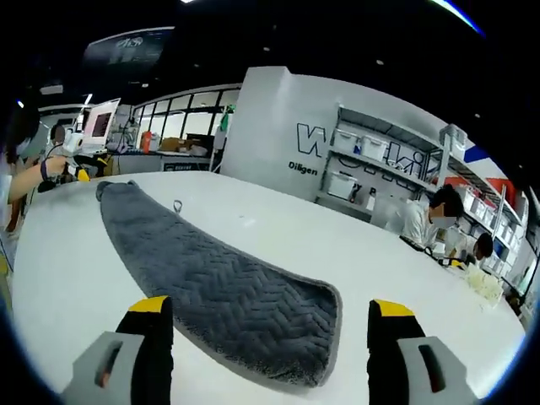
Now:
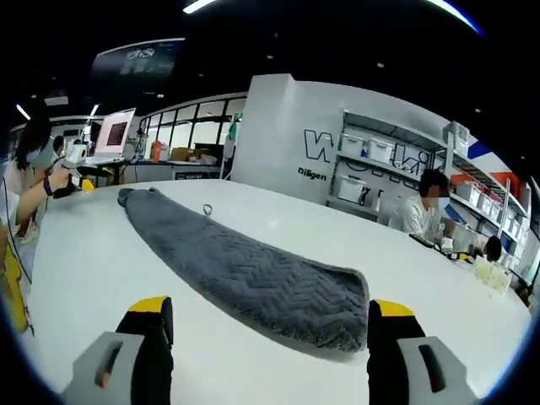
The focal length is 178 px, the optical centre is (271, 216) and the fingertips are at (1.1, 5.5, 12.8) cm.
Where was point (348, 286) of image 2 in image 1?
[319, 302]
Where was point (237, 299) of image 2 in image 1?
[185, 313]
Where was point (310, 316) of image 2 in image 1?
[261, 341]
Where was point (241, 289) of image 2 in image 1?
[192, 302]
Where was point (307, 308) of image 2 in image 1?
[262, 329]
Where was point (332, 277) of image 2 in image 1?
[301, 289]
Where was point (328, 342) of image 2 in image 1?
[278, 376]
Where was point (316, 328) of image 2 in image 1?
[265, 358]
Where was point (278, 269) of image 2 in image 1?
[240, 278]
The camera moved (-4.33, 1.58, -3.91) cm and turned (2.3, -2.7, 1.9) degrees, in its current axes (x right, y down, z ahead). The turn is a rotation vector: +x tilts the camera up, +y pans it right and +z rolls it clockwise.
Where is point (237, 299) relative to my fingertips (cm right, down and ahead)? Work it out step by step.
In image 1: (185, 313)
Lens distortion: too large to triangulate
Depth ≈ 20.4 cm
Right of the camera ≈ -4.3 cm
Down from the camera ≈ 10.3 cm
From the fingertips = (right, down, depth) − fingertips = (-4.3, 10.3, 20.4) − (1.1, 5.5, 12.8) = (-5.4, 4.8, 7.6) cm
If I closed now, would that point be between the fingertips? no
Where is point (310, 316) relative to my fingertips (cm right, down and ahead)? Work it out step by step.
In image 1: (261, 341)
Lens distortion: too large to triangulate
Depth ≈ 18.7 cm
Right of the camera ≈ 4.6 cm
Down from the camera ≈ 12.0 cm
From the fingertips = (right, down, depth) − fingertips = (4.6, 12.0, 18.7) − (1.1, 5.5, 12.8) = (3.5, 6.5, 5.9) cm
If I closed now, would that point be between the fingertips? no
